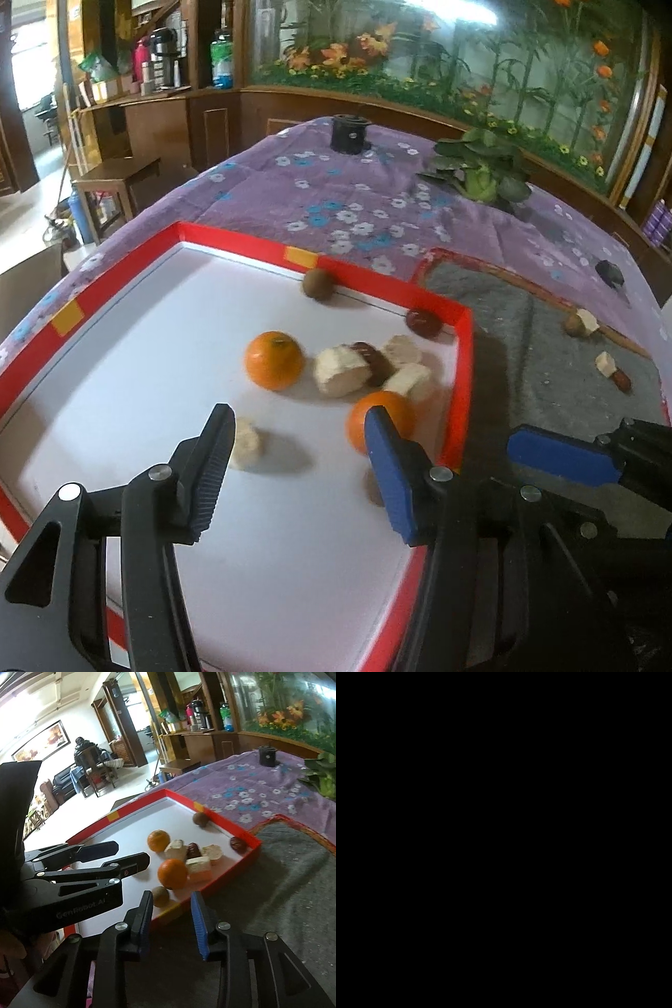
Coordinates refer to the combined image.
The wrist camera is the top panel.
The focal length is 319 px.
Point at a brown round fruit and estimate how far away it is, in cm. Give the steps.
Pixel: (318, 284)
Edge pixels: (302, 279), (336, 290)
Size in pixels = sqrt((336 - 302)^2 + (290 - 279)^2) = 36 px
Real size ≈ 2.6 cm
Distance from the camera = focal length * real size / size in pixels = 319 * 2.6 / 36 = 23.0 cm
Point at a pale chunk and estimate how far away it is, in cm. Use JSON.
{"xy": [245, 449], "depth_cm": 13.8}
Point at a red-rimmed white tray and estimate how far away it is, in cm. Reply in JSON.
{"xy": [375, 290], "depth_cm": 22.9}
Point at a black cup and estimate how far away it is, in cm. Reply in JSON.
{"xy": [349, 131], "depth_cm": 44.0}
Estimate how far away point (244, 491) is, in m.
0.141
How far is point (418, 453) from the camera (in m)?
0.087
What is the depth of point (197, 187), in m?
0.338
